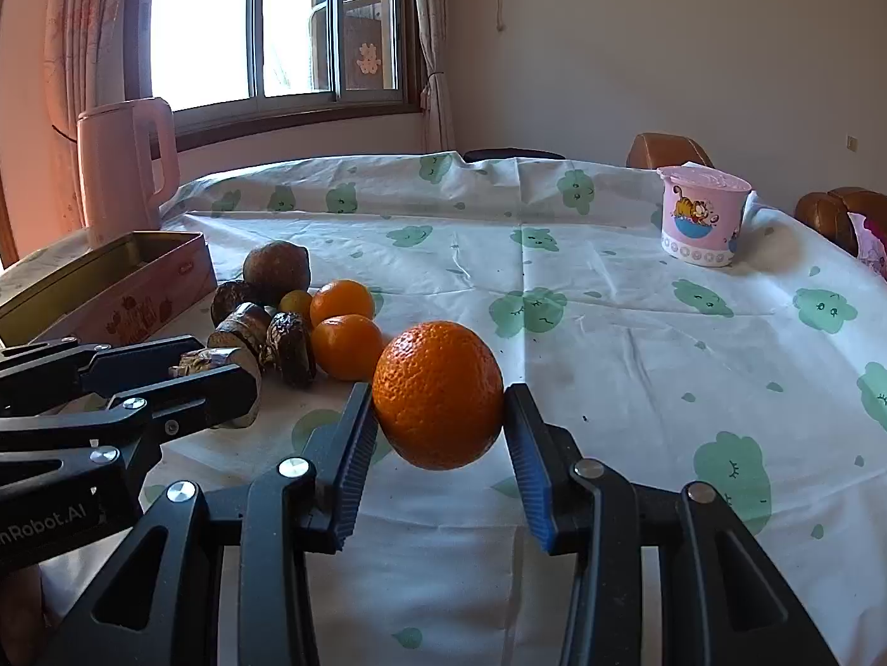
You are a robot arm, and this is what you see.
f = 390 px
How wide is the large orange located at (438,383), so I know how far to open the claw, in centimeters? 4
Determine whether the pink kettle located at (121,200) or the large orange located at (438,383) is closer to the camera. large orange
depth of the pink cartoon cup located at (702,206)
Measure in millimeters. 291
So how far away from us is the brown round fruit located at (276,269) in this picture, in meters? 0.24
